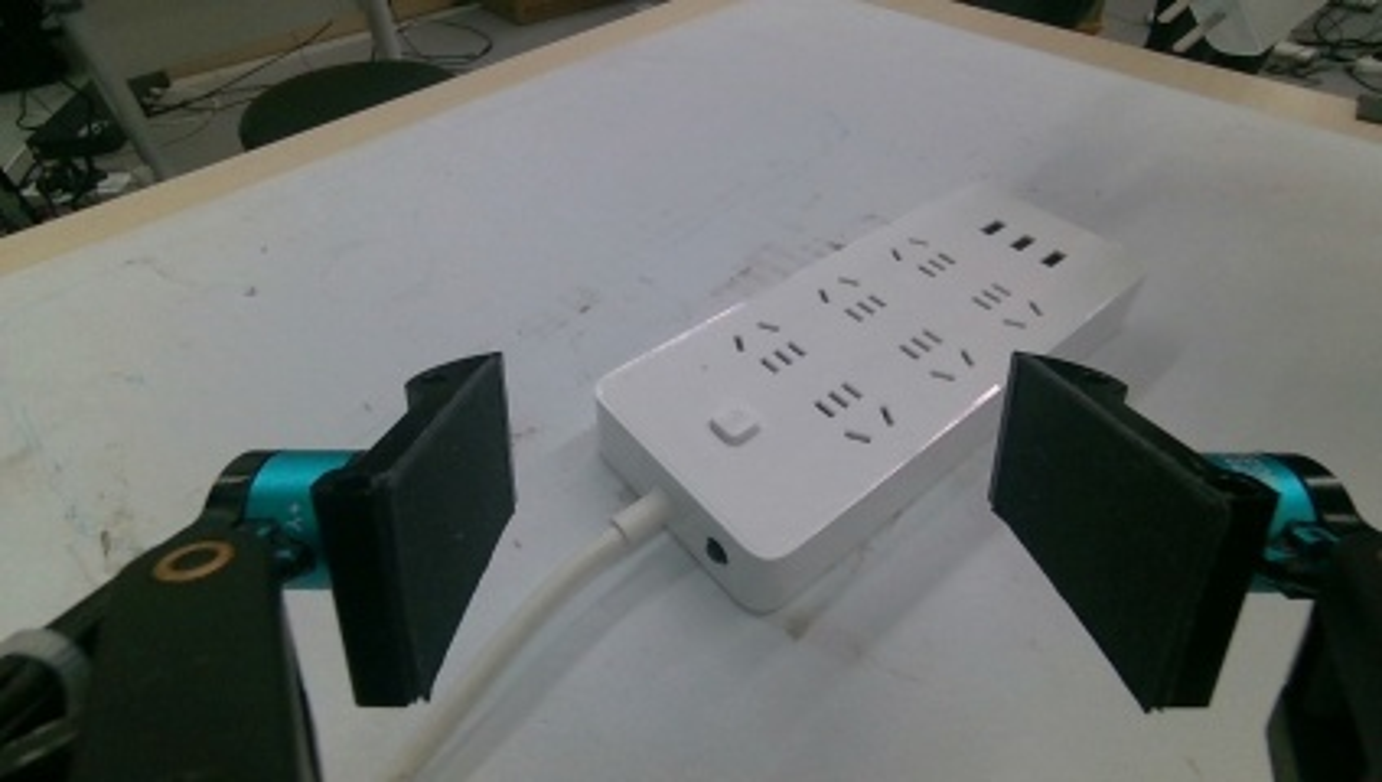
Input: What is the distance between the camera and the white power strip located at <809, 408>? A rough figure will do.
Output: 22 centimeters
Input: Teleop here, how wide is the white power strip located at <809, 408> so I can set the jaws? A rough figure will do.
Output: 9 centimeters
